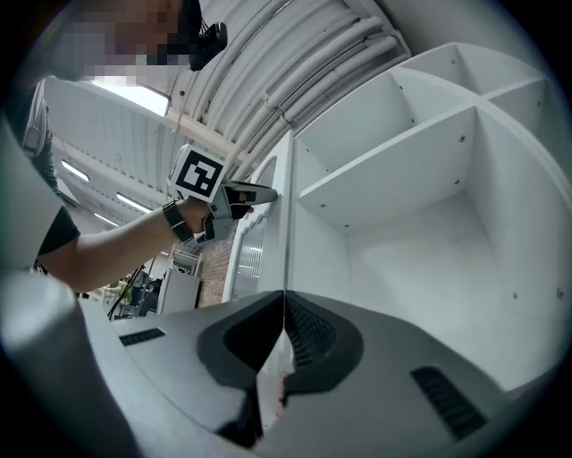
What's the extra depth of pixel column 241, row 173 beyond pixel column 348, row 301?
a) 201.7 cm
b) 51.2 cm
c) 101.6 cm
d) 25.8 cm

c

Please identify which of pixel column 192, row 205 and pixel column 358, row 139 is nearest the camera.
a) pixel column 192, row 205
b) pixel column 358, row 139

a

Estimate the camera's range to pixel column 357, row 182.
a) 37.9 cm
b) 23.2 cm

b

Tell me the distance from the viewpoint to pixel column 300, row 151.
a) 41.1 cm
b) 73.9 cm
c) 22.9 cm

a

Can you tell how far pixel column 359, row 314 is from the camera?
a) 6.5 cm
b) 13.6 cm

a

Estimate how far pixel column 348, row 301 lies from pixel column 358, row 139 in the physical scene.
a) 79.9 cm
b) 53.8 cm

b

